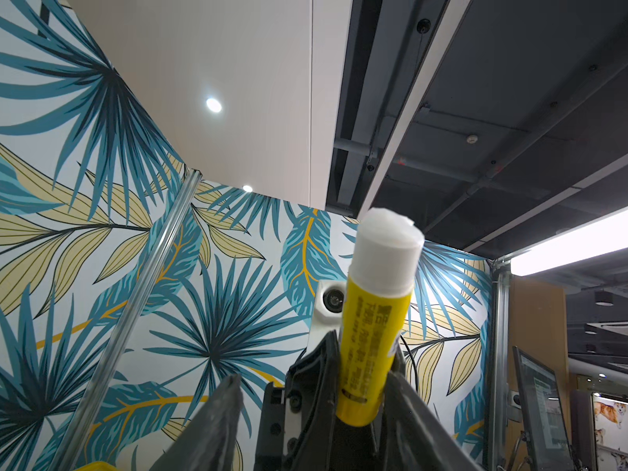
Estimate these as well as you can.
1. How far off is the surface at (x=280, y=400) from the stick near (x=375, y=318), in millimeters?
Roughly 118mm in a straight line.
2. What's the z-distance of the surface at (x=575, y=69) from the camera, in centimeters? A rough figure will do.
I'd estimate 224cm.
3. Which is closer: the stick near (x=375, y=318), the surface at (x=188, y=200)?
Looks like the stick near (x=375, y=318).
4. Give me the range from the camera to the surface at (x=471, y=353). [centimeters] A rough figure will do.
76cm, roughly.
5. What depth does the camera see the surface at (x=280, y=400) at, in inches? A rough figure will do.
Its depth is about 7in.
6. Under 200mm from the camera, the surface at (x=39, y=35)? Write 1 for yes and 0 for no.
0
